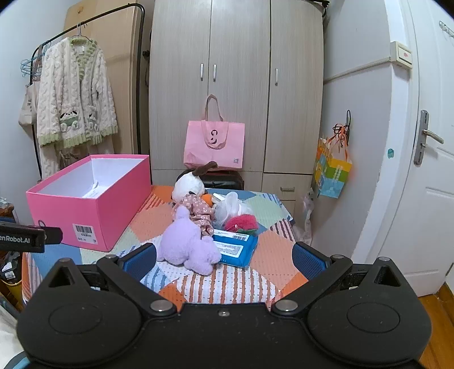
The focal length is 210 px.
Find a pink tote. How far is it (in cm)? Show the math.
Position in the image: (210, 141)
Edges: (187, 130), (244, 134)
Size in pixels = sqrt((244 - 187)**2 + (134 - 130)**2) = 57 px
Physical size ~ 31.1 cm
Distance from the camera = focal length * physical size / size in pixels = 210 * 31.1 / 57 = 114.6 cm
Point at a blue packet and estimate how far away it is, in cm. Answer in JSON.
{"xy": [237, 247], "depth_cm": 34.4}
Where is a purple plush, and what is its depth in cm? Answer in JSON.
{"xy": [182, 245], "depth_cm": 31.4}
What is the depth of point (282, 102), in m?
1.11
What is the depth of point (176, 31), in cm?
91.8
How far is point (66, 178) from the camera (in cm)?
43.3
